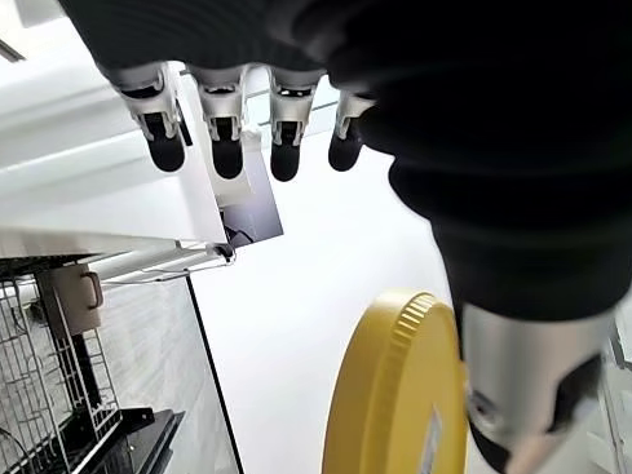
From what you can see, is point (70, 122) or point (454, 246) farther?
point (70, 122)

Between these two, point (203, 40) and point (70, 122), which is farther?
point (70, 122)

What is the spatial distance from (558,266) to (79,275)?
2.236 feet

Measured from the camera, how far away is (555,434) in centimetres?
9.9

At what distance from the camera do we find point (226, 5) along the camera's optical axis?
0.069 metres

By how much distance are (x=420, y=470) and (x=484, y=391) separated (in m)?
0.191

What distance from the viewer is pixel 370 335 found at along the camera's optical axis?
0.233 m

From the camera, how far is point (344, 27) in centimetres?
6.2

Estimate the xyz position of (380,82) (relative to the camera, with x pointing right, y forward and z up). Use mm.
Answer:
(10, 65, 24)

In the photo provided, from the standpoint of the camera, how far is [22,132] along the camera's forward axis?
0.395 feet

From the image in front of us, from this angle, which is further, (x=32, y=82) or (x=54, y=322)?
(x=54, y=322)

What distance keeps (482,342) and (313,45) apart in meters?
0.069

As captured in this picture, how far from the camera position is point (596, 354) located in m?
0.086

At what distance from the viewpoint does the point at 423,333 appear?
0.244 meters

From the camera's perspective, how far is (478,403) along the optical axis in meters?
0.103

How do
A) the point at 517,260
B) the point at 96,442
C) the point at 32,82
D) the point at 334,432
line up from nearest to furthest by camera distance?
the point at 517,260
the point at 32,82
the point at 334,432
the point at 96,442

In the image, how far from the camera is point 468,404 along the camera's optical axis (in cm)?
10.9

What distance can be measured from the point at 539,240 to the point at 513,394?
0.050m

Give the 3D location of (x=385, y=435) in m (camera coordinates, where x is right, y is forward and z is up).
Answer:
(0.036, 0.210, -0.103)

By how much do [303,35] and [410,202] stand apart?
0.110 ft

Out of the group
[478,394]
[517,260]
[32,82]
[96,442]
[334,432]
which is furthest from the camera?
[96,442]

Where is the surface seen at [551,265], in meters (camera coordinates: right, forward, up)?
(0.038, 0.069, -0.005)

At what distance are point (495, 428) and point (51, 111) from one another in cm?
17.6
